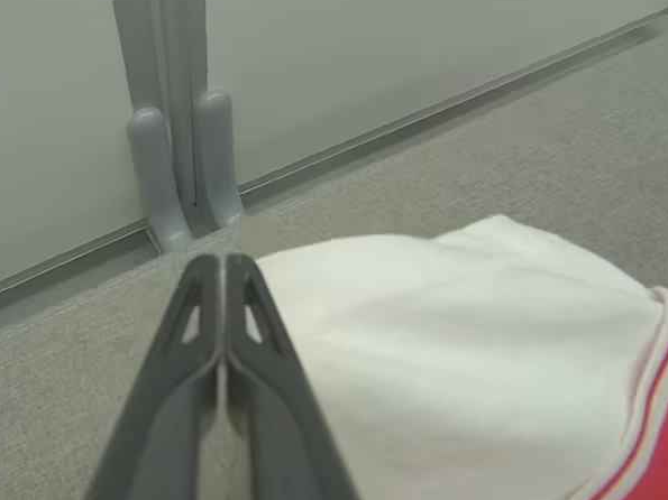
Can you see whether the spot at pixel column 290, row 91 or the spot at pixel column 2, row 234 is farther from the camera?
The spot at pixel column 290, row 91
Camera distance of the spot at pixel column 72, row 427? (in centimetres)
21.2 centimeters
How far is the spot at pixel column 655, row 19 from where the picture was taken? (in centimetres)
92.1 centimeters
Does the spot at pixel column 161, row 197 fall at a range of less than 20 centimeters from the camera? Answer yes or no.
No
What's the distance between the spot at pixel column 2, row 234 and the spot at pixel column 166, row 76? (in centimetres)
22.9 centimeters
Is the separation between the spot at pixel column 625, row 139 and the camera under 70 centimeters? Answer yes or no.
Yes
Depth estimate for the spot at pixel column 166, row 76, please. (in centimetres)
47.8 centimeters
